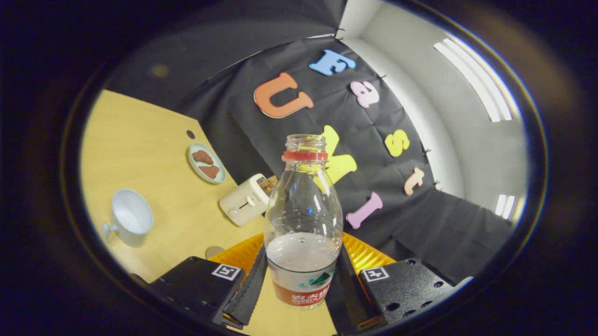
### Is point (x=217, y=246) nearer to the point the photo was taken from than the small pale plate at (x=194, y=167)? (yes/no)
Yes.

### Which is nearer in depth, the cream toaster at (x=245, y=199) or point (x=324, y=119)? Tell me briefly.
The cream toaster at (x=245, y=199) is closer.

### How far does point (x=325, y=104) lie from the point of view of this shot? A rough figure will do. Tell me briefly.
Maybe 0.83 meters.

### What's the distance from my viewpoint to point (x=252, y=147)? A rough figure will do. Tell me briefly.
0.76 meters or so.

